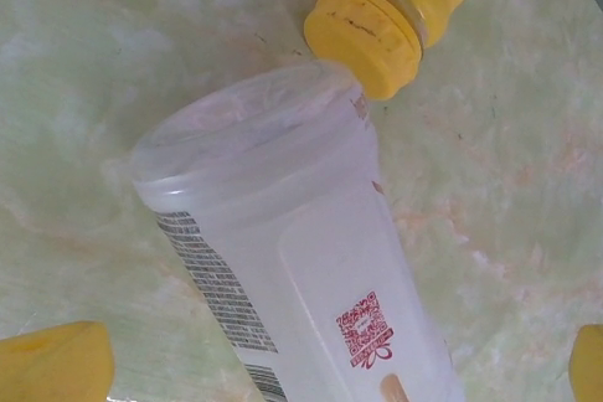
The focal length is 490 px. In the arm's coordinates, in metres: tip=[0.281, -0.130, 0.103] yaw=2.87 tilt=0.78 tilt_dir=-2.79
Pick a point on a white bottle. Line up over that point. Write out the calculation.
White bottle: pixel (256, 178)
Where the gripper would land: (269, 282)
Error right in the picture ≈ -0.005 m
Error up in the picture ≈ 0.025 m
Picture right, in the arm's axes = (cos(yaw), sin(yaw)) = (cos(2.87), sin(2.87)) = (-0.963, 0.268)
Picture up, in the arm's axes = (-sin(yaw), cos(yaw)) = (-0.268, -0.963)
Move = error right × picture right + error up × picture up = -0.005 × (-0.963, 0.268) + 0.025 × (-0.268, -0.963) = (-0.002, -0.025) m
Goal = tip + move = (0.281, -0.130) + (-0.002, -0.025) = (0.279, -0.155) m
Distance to move = √((-0.002)² + (-0.025)²) = 0.025 m
Lined up before the move (within 0.02 m)? 0.025 ≥ 0.02, so no
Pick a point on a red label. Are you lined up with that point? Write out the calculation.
Red label: pixel (366, 333)
Where the gripper would land: (269, 282)
Error right in the picture ≈ 0.030 m
Error up in the picture ≈ -0.021 m
Picture right, in the arm's axes = (cos(yaw), sin(yaw)) = (cos(2.87), sin(2.87)) = (-0.963, 0.268)
Picture up, in the arm's axes = (-sin(yaw), cos(yaw)) = (-0.268, -0.963)
Move = error right × picture right + error up × picture up = 0.030 × (-0.963, 0.268) + (-0.021) × (-0.268, -0.963) = (-0.023, 0.028) m
Goal = tip + move = (0.281, -0.130) + (-0.023, 0.028) = (0.258, -0.102) m
Distance to move = √((-0.023)² + 0.028²) = 0.036 m
Lined up (within 0.02 m)? 0.036 ≥ 0.02, so no
